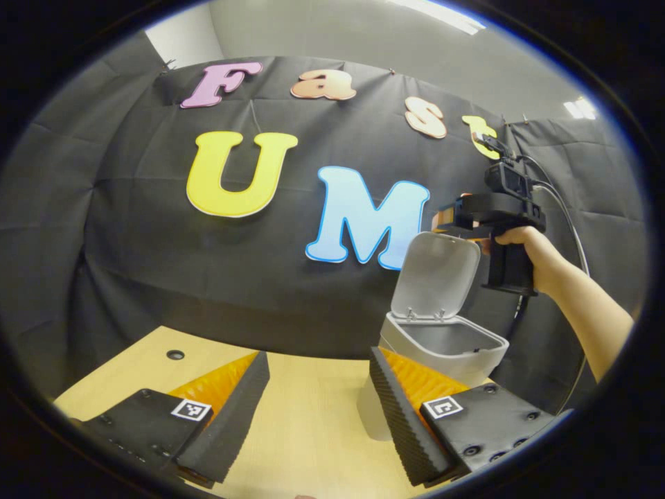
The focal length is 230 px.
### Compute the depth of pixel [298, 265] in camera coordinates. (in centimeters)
about 66.1 centimeters

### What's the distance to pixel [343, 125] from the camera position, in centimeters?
about 66.8 centimeters

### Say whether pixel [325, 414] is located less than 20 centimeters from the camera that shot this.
no

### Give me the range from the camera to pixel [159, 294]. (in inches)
about 23.2 inches

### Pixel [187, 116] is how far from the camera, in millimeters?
about 564 millimeters

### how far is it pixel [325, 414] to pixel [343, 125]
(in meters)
about 0.982 meters

